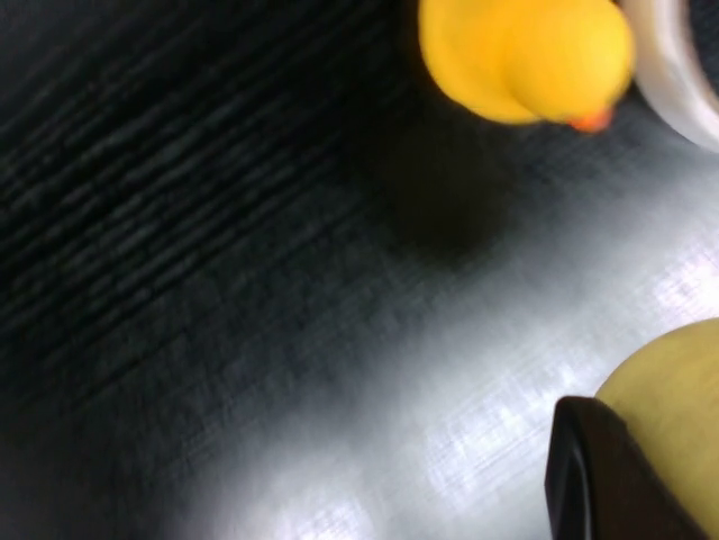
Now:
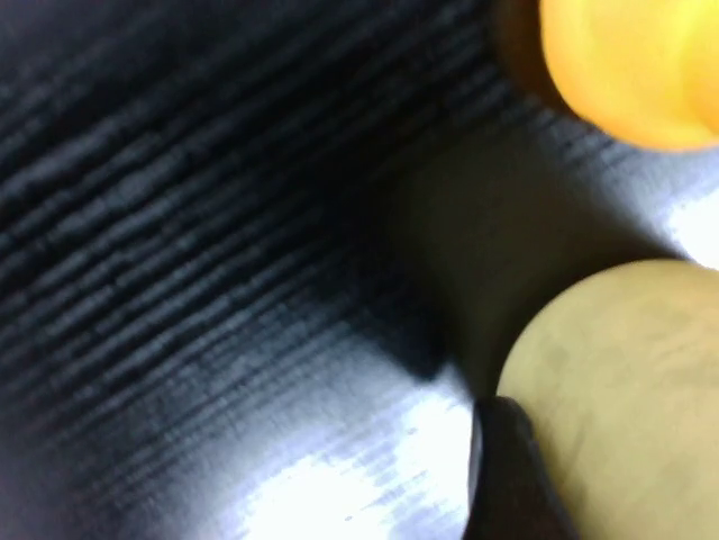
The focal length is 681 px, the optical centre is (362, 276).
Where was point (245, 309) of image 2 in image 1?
[246, 237]
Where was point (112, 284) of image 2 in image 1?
[159, 217]
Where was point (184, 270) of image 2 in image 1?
[205, 209]
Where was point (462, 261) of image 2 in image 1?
[390, 199]
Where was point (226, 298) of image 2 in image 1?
[232, 229]
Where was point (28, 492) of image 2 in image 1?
[101, 359]
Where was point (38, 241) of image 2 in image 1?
[111, 187]
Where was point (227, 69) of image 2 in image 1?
[230, 73]
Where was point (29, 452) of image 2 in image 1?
[103, 331]
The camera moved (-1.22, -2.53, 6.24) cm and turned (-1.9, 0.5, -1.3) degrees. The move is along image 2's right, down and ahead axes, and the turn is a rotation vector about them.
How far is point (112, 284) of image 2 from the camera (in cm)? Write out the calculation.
Same point in image 1: (159, 217)
Lens distortion: small
Corrected for the turn = (159, 217) rotated by (1.9, -0.5, 1.3) degrees = (153, 189)
Disparity in y = 189 - 284 = -95 px
Pixels from centre = 189 - 276 = -87 px
Depth = (focal length * move down - pixels from centre * move ahead) / disparity = (681 * (-2.53) - (-87) * 6.24) / (-95) = (-1722.93 - (-542.88)) / (-95) = -1180.05 / (-95) = 12.4 cm
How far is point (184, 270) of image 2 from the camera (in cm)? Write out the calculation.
Same point in image 1: (205, 209)
Lens distortion: small
Corrected for the turn = (205, 209) rotated by (1.9, -0.5, 1.3) degrees = (200, 182)
Disparity in y = 182 - 270 = -88 px
Pixels from centre = 182 - 276 = -94 px
Depth = (focal length * move down - pixels from centre * move ahead) / disparity = (681 * (-2.53) - (-94) * 6.24) / (-88) = (-1722.93 - (-586.56)) / (-88) = -1136.37 / (-88) = 12.9 cm
